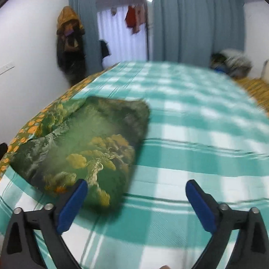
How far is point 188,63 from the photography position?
1.721 meters

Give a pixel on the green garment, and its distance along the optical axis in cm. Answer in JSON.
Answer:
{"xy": [84, 149], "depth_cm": 20.0}

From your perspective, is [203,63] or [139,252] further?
[203,63]

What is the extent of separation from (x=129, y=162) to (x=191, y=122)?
0.299 metres

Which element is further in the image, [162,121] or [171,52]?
[171,52]

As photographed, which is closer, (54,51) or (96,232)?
(96,232)

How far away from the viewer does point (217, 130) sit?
0.377 metres

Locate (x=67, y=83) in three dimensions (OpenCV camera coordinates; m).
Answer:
(-1.316, -1.039, 2.152)

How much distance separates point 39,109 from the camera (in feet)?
5.441

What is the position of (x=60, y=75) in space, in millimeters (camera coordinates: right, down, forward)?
(-1371, -1115, 1904)

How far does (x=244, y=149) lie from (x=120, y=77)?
900 mm

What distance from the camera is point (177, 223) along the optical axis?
176mm

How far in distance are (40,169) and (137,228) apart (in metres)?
0.192

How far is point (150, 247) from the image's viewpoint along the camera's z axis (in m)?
0.146

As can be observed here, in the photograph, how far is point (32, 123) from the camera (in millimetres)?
494

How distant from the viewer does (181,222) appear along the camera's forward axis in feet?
0.580

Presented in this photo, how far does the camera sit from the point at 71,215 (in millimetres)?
70

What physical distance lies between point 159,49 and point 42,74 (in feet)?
6.416
